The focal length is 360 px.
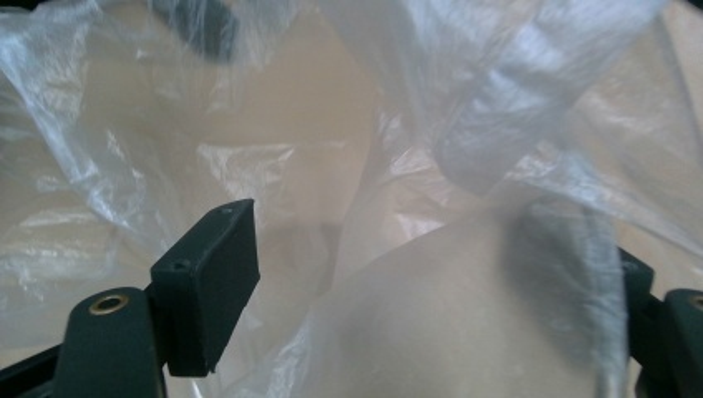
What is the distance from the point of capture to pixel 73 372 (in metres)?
0.047
